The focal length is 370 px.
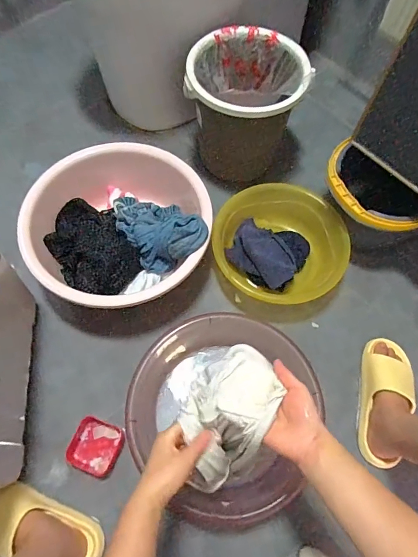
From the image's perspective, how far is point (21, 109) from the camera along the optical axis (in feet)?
3.330

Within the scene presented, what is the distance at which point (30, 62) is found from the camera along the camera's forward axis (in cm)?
100.2

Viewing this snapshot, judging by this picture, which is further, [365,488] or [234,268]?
[234,268]

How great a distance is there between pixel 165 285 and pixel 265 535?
1.706ft

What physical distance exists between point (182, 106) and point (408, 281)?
75.6 cm

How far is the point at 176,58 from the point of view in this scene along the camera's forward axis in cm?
96.7

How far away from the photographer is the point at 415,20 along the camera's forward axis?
54.8 cm

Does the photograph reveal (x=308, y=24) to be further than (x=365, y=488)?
Yes

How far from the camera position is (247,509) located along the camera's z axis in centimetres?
61.1

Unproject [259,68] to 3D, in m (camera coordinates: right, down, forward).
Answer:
(0.119, -0.493, 0.861)

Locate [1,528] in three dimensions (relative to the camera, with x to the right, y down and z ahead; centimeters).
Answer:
(-34.9, 42.0, 61.6)

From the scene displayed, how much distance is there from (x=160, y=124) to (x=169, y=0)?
284 mm

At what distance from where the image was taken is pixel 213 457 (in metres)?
0.493

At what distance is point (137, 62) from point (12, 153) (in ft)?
1.373

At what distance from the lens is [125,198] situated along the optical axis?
33.86 inches

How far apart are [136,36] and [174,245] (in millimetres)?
603

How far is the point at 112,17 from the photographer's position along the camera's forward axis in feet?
3.015

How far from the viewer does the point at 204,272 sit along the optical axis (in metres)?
0.882

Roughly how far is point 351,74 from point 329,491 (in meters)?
1.148

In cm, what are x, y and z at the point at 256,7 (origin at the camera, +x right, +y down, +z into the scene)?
(11.5, -65.0, 88.1)

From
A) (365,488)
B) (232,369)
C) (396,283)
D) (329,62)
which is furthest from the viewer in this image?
(329,62)

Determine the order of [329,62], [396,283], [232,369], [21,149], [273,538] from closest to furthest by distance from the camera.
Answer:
[232,369] < [273,538] < [396,283] < [21,149] < [329,62]

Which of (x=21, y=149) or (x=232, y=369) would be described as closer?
(x=232, y=369)
